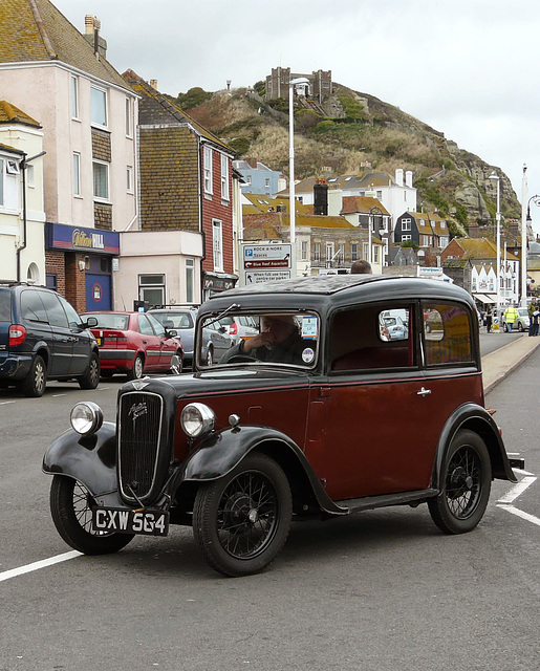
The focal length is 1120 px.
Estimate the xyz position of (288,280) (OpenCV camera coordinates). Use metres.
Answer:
(0.14, -0.39, 8.05)

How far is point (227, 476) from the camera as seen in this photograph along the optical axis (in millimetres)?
6312

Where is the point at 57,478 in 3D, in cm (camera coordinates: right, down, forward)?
(-135, 91, 711)

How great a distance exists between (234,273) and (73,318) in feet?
108

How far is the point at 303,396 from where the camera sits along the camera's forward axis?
705 cm

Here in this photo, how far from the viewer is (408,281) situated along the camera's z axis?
8000 mm

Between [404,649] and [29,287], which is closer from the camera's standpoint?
[404,649]

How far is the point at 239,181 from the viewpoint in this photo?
5747 cm

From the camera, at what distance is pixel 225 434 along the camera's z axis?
6484mm

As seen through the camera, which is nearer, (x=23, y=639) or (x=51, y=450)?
(x=23, y=639)

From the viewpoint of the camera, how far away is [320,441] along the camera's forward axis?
23.2 ft

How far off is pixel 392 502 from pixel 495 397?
12.9 m

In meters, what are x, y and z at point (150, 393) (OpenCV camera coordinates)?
(-0.70, 0.34, 6.62)

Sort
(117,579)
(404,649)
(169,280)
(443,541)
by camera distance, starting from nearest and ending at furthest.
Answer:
(404,649) < (117,579) < (443,541) < (169,280)

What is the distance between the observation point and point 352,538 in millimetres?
7770

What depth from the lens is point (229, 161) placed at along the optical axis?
52250mm

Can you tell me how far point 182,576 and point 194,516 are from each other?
0.49m

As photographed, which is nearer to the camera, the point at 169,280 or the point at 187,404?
the point at 187,404

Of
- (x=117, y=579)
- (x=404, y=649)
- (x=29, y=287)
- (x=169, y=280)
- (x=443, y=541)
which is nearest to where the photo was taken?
(x=404, y=649)

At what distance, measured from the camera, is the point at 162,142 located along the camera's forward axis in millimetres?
47906

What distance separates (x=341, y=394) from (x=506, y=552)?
58.7 inches

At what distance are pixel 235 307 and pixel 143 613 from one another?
2632mm

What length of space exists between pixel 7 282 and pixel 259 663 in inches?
628
